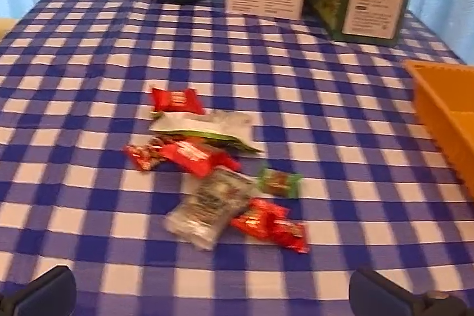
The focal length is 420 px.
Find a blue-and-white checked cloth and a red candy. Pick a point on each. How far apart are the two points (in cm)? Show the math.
Blue-and-white checked cloth: pixel (28, 186), depth ≈ 36.9 cm
Red candy: pixel (185, 100), depth ≈ 44.7 cm
Offset across the image ≈ 16.9 cm
Depth offset = 44.7 - 36.9 = 7.8 cm
Total distance = √(offset across the image² + depth offset²) = √(16.9² + 7.8²) = 18.6 cm
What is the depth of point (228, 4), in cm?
69.0
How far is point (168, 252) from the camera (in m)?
0.332
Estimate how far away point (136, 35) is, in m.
0.598
